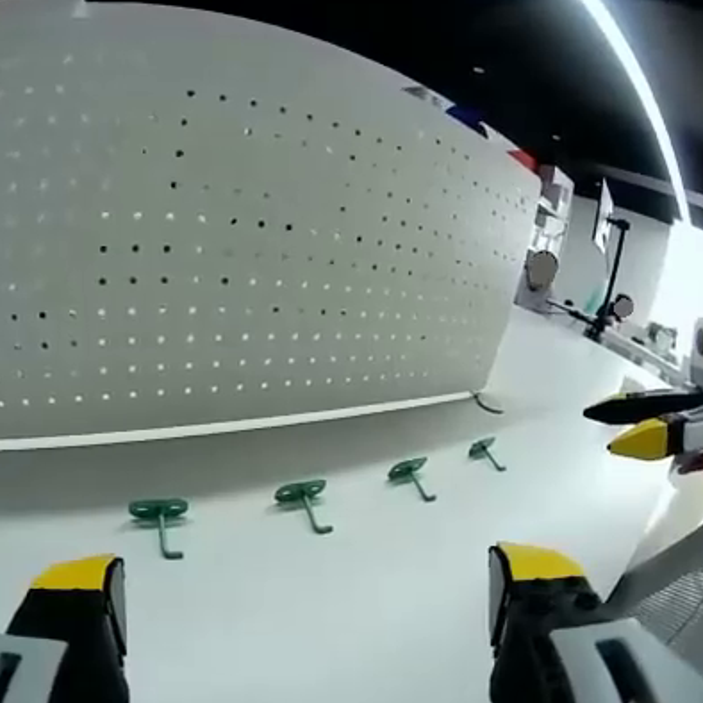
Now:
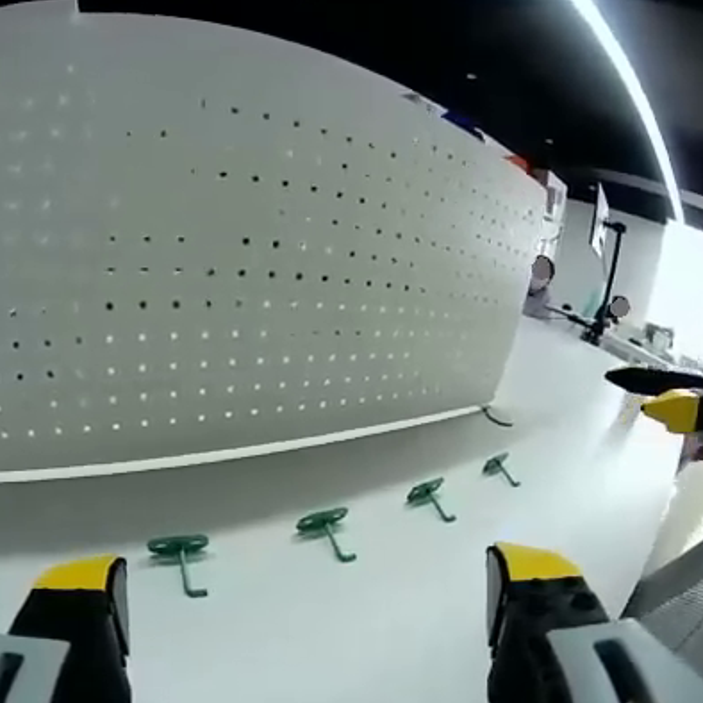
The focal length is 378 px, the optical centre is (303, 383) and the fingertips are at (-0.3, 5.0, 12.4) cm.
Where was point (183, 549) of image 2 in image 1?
[162, 513]
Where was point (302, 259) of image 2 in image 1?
[294, 242]
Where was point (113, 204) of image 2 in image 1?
[107, 186]
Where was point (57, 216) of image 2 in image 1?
[56, 197]
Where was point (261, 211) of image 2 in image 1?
[255, 195]
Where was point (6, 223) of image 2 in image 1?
[7, 205]
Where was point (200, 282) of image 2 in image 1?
[190, 261]
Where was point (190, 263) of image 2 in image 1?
[181, 242]
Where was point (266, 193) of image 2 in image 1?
[261, 178]
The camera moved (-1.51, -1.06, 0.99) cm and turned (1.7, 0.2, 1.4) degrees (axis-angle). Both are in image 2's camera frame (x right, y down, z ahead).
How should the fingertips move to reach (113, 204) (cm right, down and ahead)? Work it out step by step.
Same point in image 1: (107, 186)
Lens distortion: too large to triangulate
Depth ~ 21.8 cm
Right of the camera ~ -13.3 cm
Down from the camera ~ -12.5 cm
Offset = (right, down, depth) - fingertips = (-13.3, -12.5, 21.8) - (-0.3, 5.0, 12.4) = (-13.0, -17.5, 9.4) cm
Between the fingers? no
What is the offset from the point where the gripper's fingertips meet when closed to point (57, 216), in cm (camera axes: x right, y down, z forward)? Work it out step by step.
Same point in image 1: (56, 197)
Lens distortion: too large to triangulate
Depth ~ 20.1 cm
Right of the camera ~ -16.9 cm
Down from the camera ~ -11.4 cm
Offset = (right, down, depth) - fingertips = (-16.9, -11.4, 20.1) - (-0.3, 5.0, 12.4) = (-16.6, -16.4, 7.7) cm
Between the fingers? no
